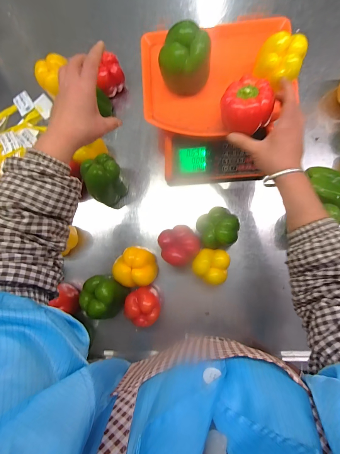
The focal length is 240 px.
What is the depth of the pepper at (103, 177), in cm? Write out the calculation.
Opposite edges: (95, 157), (114, 207)
Actual span ≈ 11.8 cm
Span in the image = √((114 − 95)² + (207 − 157)²) = 53 px
Distance = focal length × actual span / span in the image = 240 × 11.8 / 53 = 53.4 cm
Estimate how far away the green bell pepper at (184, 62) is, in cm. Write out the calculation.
Opposite edges: (185, 19), (185, 96)
Actual span ≈ 13.3 cm
Span in the image = 96 − 19 = 77 px
Distance = focal length × actual span / span in the image = 240 × 13.3 / 77 = 41.5 cm
